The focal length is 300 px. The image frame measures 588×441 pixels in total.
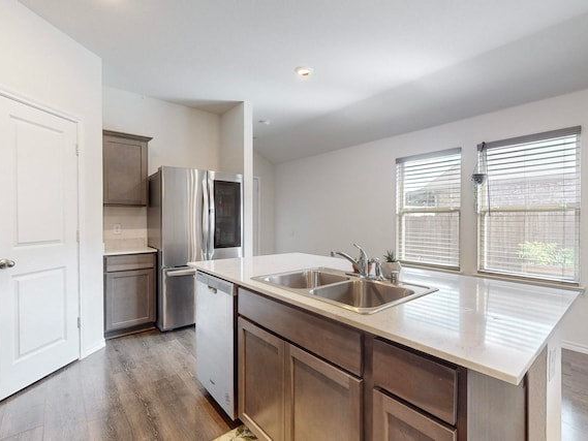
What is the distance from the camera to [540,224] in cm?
284

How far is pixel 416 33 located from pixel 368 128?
1.88 meters

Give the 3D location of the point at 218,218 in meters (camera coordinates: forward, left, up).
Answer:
(3.68, 0.90, 0.03)

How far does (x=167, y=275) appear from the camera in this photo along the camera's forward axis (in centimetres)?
331

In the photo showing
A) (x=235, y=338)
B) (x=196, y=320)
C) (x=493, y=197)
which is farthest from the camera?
(x=493, y=197)

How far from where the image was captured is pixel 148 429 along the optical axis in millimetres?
1819

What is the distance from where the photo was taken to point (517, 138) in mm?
2953

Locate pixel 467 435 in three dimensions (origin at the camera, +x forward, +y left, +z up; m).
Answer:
(0.76, -0.45, -0.56)

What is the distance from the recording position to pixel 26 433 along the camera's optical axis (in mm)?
1811

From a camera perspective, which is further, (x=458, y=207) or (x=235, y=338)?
(x=458, y=207)

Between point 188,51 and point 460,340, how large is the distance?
2997 mm

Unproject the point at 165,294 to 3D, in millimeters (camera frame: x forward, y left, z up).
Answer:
(3314, 1366, -797)

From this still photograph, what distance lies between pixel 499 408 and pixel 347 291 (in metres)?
0.87

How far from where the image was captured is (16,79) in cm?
223

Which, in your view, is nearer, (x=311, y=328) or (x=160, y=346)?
(x=311, y=328)

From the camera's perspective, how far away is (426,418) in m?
0.85

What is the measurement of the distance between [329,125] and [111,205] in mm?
2980

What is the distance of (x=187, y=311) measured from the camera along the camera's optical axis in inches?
136

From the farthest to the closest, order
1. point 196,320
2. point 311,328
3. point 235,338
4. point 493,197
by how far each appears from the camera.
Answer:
point 493,197
point 196,320
point 235,338
point 311,328

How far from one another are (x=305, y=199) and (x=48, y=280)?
3940mm

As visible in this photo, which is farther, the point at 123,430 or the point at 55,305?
the point at 55,305

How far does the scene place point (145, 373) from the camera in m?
2.47

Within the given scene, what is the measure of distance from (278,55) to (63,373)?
126 inches
